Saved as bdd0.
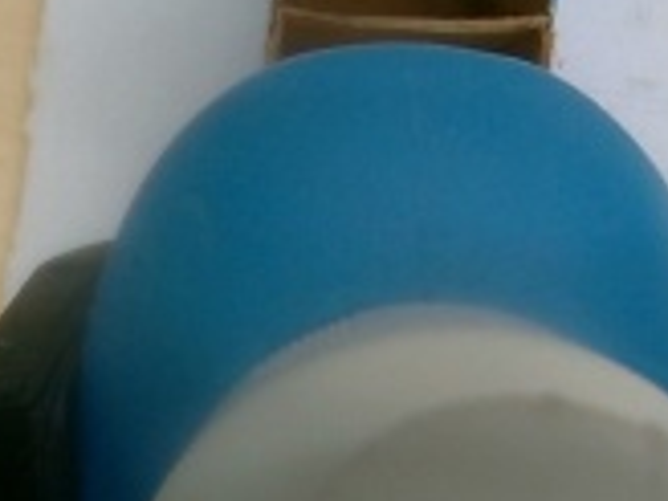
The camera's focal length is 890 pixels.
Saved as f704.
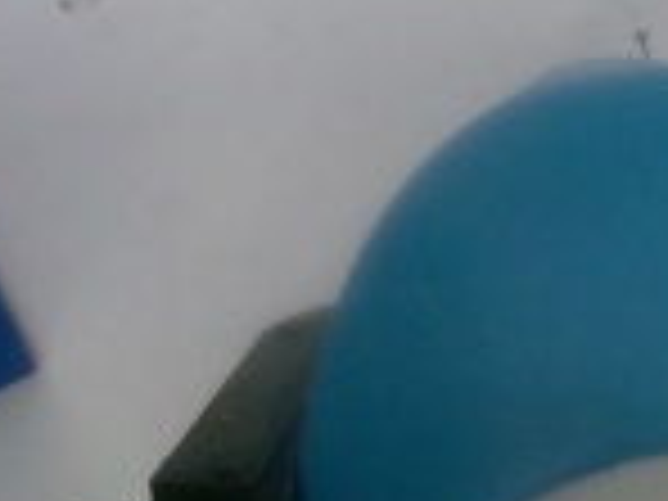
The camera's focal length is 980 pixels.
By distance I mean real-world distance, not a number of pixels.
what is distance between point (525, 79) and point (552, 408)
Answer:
approximately 0.189 m
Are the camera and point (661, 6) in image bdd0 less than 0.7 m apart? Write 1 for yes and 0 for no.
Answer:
1
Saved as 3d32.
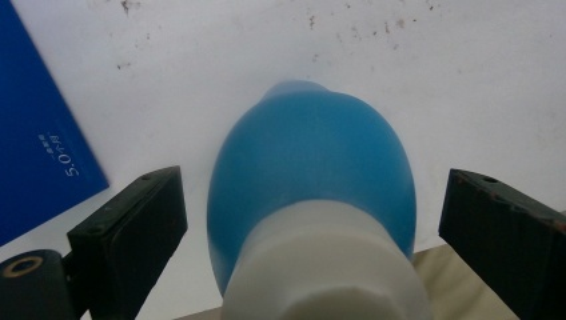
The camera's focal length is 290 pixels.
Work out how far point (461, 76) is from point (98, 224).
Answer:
approximately 0.248 m
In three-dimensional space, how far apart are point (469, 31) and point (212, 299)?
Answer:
approximately 0.306 m
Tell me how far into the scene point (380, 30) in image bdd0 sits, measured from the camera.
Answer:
approximately 0.315 m
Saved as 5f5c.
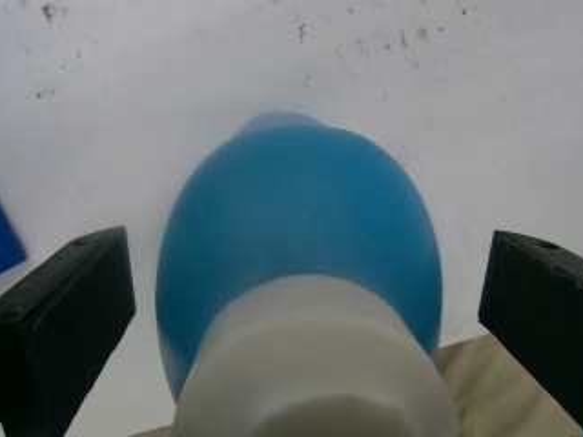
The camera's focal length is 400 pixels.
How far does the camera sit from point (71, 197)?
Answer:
approximately 0.221 m
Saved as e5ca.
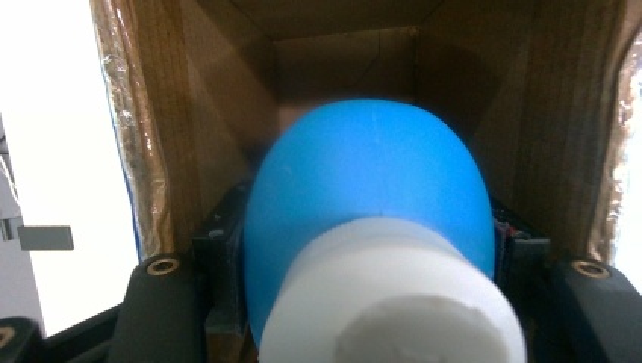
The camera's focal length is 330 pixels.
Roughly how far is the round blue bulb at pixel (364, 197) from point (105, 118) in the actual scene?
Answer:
approximately 0.261 m
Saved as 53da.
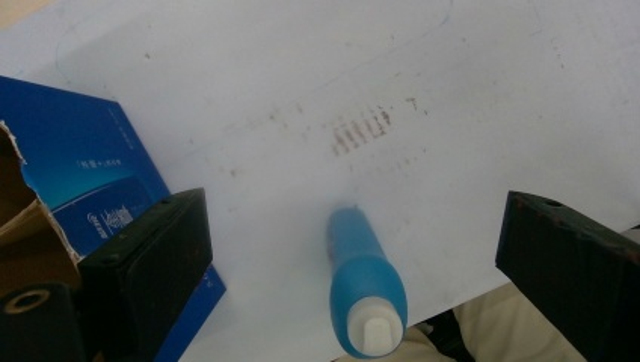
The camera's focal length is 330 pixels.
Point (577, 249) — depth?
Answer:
approximately 0.071 m
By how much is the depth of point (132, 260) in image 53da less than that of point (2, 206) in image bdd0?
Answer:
0.435 m
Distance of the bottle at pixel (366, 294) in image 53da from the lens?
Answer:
approximately 0.201 m
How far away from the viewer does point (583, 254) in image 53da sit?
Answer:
approximately 0.070 m
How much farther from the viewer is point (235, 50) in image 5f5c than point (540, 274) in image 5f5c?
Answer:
approximately 0.129 m
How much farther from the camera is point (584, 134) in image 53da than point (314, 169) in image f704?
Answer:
0.106 m
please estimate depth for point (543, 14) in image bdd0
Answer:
approximately 0.323 m
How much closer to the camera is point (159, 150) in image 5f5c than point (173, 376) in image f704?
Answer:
0.057 m
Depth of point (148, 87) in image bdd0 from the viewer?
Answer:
approximately 0.484 m
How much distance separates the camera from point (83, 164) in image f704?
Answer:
approximately 0.272 m
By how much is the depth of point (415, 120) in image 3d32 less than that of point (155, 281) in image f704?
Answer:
0.046 m
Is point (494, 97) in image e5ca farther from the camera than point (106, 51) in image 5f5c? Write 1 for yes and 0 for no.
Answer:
0
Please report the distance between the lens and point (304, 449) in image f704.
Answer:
approximately 0.083 m
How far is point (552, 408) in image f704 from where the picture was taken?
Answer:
approximately 0.068 m
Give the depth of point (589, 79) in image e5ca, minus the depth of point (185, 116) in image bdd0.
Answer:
-0.417 m
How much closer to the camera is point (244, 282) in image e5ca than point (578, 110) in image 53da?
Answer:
0.289 m
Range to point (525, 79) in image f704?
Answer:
approximately 0.246 m
